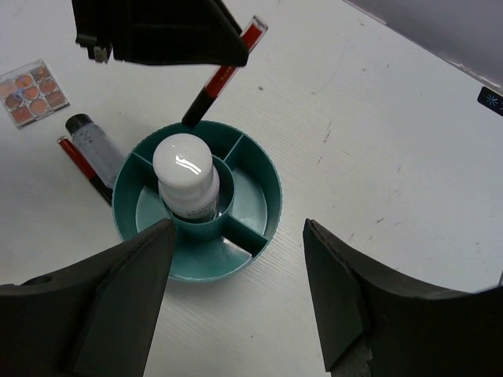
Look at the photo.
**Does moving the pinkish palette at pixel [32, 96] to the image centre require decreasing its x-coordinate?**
No.

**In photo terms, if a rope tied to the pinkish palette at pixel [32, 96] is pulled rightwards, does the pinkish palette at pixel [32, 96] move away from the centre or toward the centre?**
Toward the centre.

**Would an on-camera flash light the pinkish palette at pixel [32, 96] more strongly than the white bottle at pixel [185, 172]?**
No.

